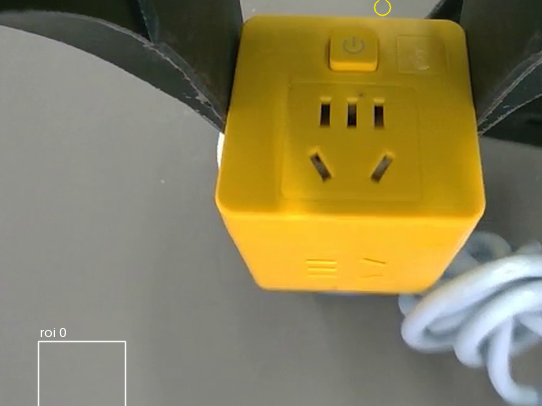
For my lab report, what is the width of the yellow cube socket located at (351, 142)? The yellow cube socket located at (351, 142): about 5.9 cm.
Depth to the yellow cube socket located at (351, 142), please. The yellow cube socket located at (351, 142) sits about 11.0 cm away.
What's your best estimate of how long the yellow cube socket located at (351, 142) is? Maybe 8.4 cm.
